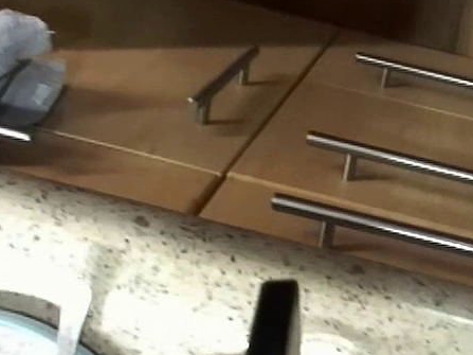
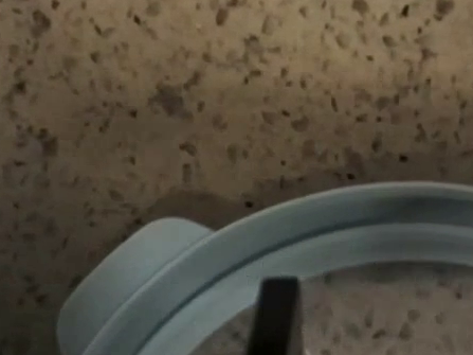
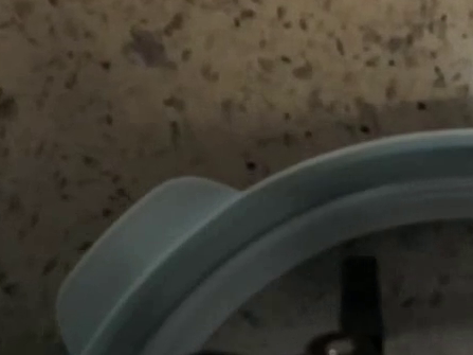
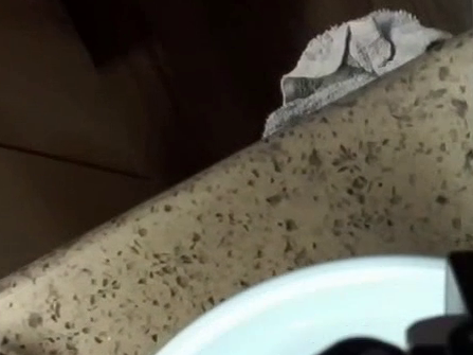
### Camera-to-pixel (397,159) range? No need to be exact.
Approx. 11 inches

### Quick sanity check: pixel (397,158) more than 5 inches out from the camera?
Yes

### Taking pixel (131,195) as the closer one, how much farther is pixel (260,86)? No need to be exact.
Approx. 7 inches

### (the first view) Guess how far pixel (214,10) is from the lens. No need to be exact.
Approx. 42 inches

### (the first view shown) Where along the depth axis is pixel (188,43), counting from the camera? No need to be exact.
Approx. 35 inches

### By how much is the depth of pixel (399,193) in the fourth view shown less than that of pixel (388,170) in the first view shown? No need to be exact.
14 inches

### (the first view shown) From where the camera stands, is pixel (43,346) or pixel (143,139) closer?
Pixel (43,346)

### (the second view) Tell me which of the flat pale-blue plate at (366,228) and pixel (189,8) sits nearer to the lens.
The flat pale-blue plate at (366,228)

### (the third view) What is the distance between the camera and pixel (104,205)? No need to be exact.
Approx. 7 inches

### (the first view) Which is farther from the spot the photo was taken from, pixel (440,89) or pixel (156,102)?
Pixel (440,89)

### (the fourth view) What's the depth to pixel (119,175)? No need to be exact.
Approx. 38 inches

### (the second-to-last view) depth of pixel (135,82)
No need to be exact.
Approx. 7 inches

